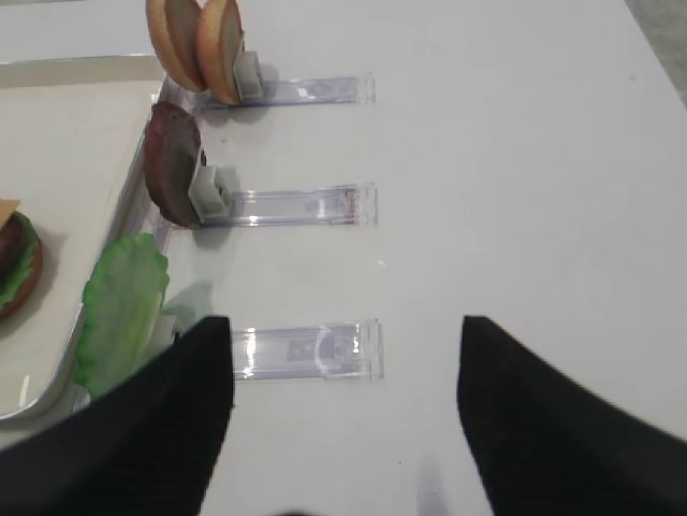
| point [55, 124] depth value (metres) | 0.511 |
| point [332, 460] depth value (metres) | 0.307 |
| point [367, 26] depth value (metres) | 0.575 |
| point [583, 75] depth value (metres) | 0.495 |
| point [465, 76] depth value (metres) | 0.509 |
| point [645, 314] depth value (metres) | 0.346 |
